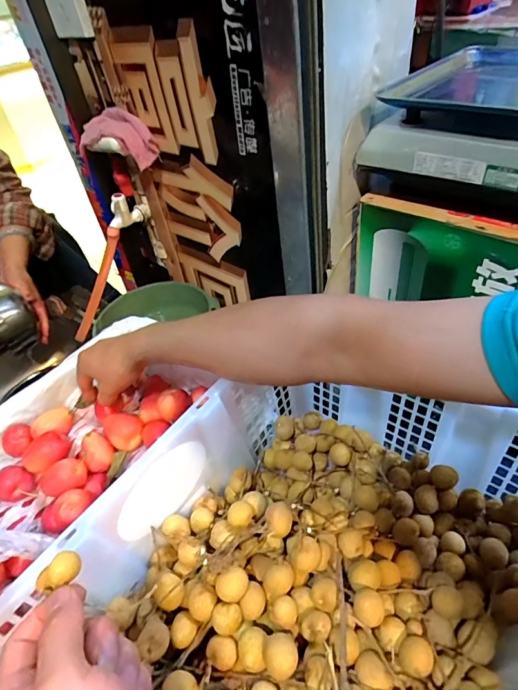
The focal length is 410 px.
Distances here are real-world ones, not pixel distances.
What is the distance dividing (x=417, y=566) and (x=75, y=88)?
888 millimetres

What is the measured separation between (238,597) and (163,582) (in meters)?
0.071

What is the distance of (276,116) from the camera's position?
46.3 cm

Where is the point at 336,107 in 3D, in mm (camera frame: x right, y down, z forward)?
(94, -287, 477)

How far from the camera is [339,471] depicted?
0.502 meters

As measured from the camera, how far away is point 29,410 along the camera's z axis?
1.855 feet

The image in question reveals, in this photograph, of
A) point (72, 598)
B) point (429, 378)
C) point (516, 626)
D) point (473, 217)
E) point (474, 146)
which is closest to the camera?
point (72, 598)

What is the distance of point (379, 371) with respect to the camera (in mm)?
338

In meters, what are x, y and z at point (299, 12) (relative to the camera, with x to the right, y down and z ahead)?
(0.040, -0.321, 0.377)

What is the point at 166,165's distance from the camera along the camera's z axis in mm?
695

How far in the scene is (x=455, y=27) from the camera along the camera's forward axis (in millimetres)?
677

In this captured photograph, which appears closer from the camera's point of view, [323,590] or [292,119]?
[323,590]

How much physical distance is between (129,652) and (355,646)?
188 millimetres

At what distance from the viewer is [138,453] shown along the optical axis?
52.4 centimetres

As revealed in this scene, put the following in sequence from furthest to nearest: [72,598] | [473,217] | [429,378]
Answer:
[473,217] > [429,378] > [72,598]

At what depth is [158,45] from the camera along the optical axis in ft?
1.853

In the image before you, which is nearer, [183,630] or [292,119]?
[183,630]

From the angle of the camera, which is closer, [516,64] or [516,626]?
[516,626]

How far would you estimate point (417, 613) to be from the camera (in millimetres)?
370

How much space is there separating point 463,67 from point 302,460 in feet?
2.120

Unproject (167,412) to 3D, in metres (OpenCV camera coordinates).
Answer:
(-0.110, 0.080, 0.511)

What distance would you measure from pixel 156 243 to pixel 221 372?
0.555 m

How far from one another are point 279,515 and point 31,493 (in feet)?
1.009
